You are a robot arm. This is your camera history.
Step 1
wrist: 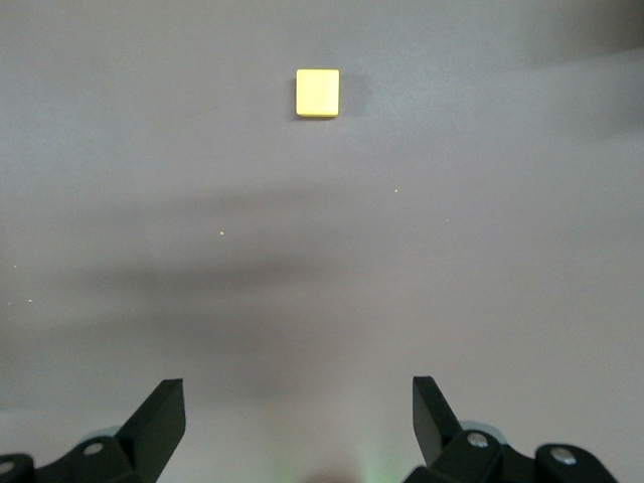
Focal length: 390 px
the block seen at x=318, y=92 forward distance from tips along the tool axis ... 31.2 cm
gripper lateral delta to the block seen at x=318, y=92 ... right: 0.7 cm
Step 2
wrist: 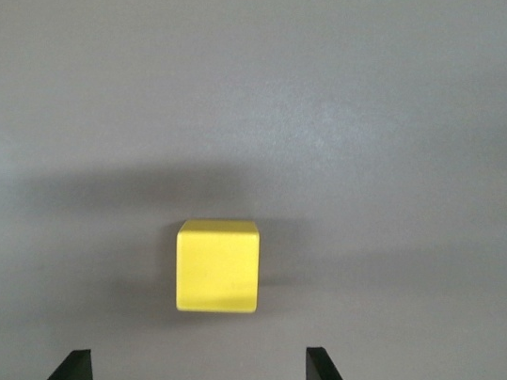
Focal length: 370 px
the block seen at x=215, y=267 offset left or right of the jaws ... right: 0.7 cm
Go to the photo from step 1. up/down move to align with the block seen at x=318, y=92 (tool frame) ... up: 20.0 cm
